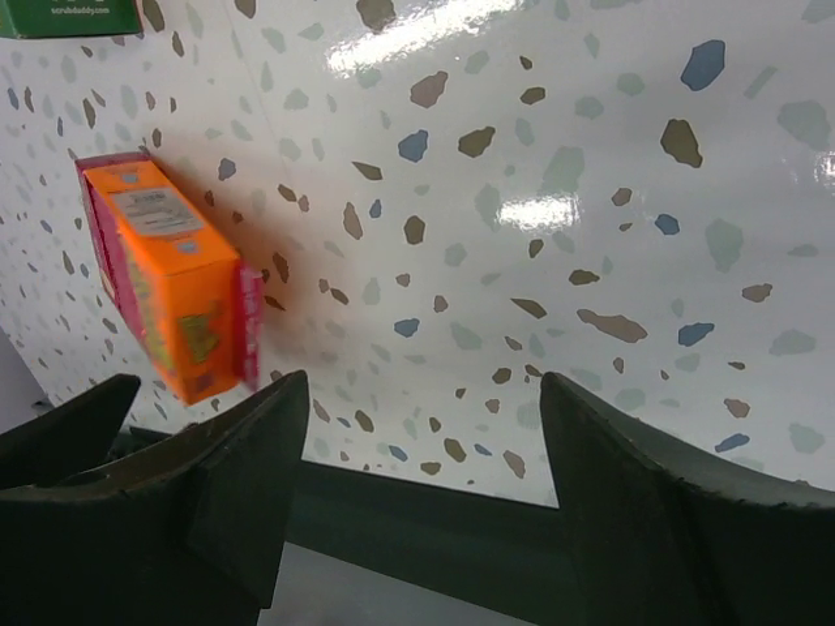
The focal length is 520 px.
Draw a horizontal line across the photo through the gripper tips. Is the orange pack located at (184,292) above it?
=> yes
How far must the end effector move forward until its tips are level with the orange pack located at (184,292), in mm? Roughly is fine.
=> 100 mm
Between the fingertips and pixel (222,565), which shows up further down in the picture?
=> pixel (222,565)
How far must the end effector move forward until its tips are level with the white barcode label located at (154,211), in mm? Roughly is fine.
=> 151 mm
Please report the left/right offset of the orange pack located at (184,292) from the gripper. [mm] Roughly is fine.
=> 126 mm to the left
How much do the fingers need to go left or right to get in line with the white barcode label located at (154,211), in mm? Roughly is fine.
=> 155 mm to the left
